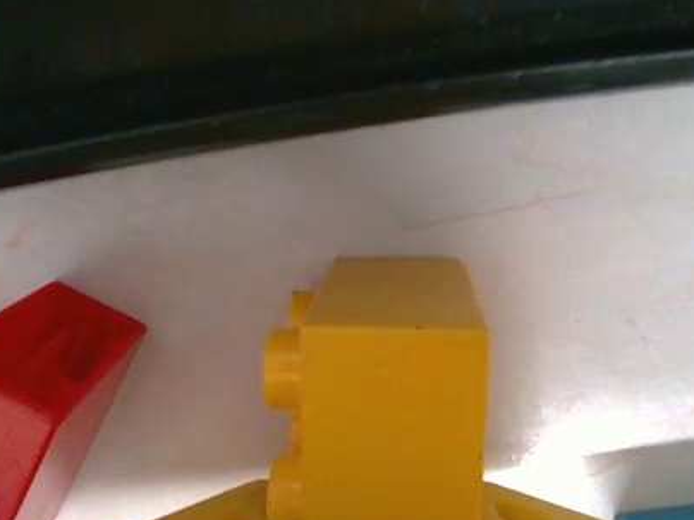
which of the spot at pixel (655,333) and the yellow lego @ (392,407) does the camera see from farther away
Between the spot at pixel (655,333) and the yellow lego @ (392,407), the greater distance from the camera belongs to the spot at pixel (655,333).
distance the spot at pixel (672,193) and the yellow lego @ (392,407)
Between the spot at pixel (672,193) and the yellow lego @ (392,407), the distance is 5.4 centimeters.
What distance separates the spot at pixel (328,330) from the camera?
The scene depth at the spot at pixel (328,330) is 7.1 centimeters.
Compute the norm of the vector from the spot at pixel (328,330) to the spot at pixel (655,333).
The vector from the spot at pixel (328,330) to the spot at pixel (655,333) has a length of 5.7 centimeters.
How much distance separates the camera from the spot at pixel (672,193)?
The spot at pixel (672,193) appears at a camera distance of 9.6 centimeters.
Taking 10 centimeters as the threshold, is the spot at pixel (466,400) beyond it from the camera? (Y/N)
N.
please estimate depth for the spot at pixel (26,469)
Relative to the camera, the spot at pixel (26,469) sits at a depth of 7.3 centimeters.
